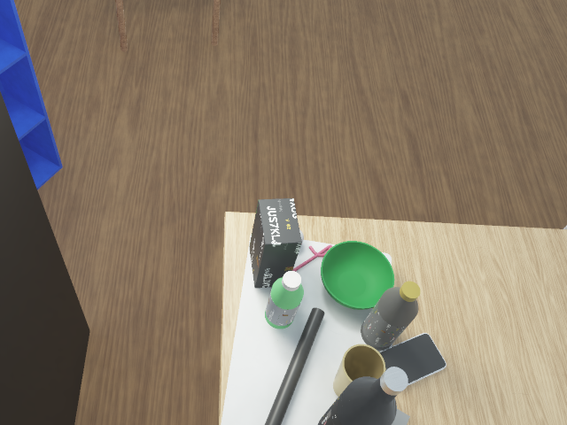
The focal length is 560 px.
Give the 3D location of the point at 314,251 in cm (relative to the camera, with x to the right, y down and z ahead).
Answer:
(6.0, 7.7, 110.0)

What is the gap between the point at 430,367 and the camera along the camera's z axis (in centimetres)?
100.0

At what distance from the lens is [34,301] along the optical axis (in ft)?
3.573

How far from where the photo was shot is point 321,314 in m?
1.009

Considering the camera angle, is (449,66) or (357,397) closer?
(357,397)

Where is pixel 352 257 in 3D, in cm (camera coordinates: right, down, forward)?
(13.4, 8.7, 109.4)

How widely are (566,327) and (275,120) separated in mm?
1406

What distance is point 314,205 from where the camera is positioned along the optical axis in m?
2.031

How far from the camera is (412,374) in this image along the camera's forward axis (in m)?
0.989

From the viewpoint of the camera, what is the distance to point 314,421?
0.928 metres

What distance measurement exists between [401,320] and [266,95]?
61.68 inches

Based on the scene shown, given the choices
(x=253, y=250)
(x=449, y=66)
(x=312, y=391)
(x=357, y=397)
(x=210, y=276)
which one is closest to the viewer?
(x=357, y=397)

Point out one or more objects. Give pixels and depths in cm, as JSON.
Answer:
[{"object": "bowl", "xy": [356, 274], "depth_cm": 108.8}, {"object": "bottle", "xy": [391, 315], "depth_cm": 90.6}]

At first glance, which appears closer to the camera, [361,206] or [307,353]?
[307,353]

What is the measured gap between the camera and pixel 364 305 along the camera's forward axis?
104.2 centimetres

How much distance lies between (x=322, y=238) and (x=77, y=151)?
4.044ft

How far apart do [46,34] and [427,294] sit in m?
1.968

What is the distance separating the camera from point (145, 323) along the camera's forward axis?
1.698 metres
